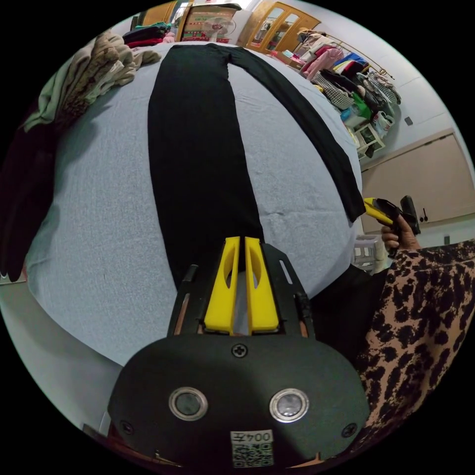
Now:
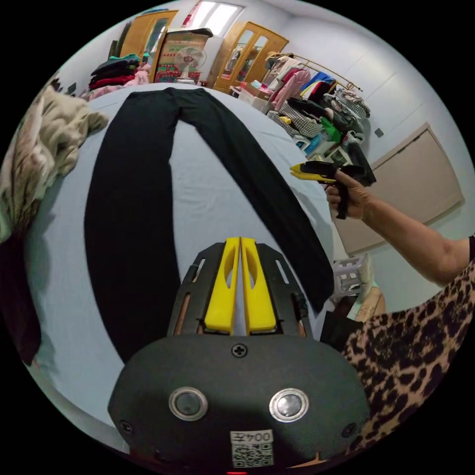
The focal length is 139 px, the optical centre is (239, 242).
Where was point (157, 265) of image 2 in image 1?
[226, 131]
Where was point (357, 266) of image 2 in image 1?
[374, 241]
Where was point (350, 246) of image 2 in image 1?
[367, 227]
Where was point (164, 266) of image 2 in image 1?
[233, 133]
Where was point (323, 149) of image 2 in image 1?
[353, 123]
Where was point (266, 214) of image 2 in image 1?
[311, 132]
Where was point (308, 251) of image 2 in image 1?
[345, 172]
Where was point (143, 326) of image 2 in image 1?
[202, 173]
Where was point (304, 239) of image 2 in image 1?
[341, 162]
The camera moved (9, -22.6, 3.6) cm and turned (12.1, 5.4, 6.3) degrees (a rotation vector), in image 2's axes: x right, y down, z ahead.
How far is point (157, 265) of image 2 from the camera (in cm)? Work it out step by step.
Match in image 1: (226, 131)
Lens distortion: too large to triangulate
Depth by eye ≈ 25.1 cm
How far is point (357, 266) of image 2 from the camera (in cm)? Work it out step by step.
Match in image 1: (374, 241)
Lens distortion: too large to triangulate
Depth by eye ≈ 144.1 cm
